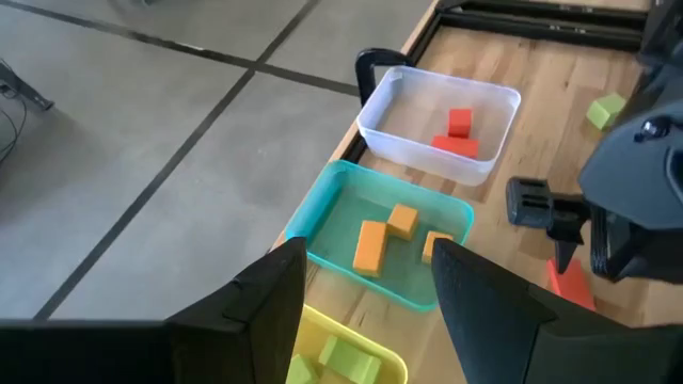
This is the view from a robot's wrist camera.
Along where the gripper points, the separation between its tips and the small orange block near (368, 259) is 25 centimeters.
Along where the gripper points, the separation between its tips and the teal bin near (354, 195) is 35 centimeters.
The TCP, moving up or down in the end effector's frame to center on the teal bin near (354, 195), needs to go 11 centimeters down.
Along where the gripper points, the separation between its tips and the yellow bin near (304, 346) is 21 centimeters.
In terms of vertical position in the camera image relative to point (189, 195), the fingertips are further down.
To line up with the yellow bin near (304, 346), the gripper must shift left.
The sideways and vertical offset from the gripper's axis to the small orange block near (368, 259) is 2 centimeters right and 15 centimeters down.
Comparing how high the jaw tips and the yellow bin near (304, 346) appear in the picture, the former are higher.
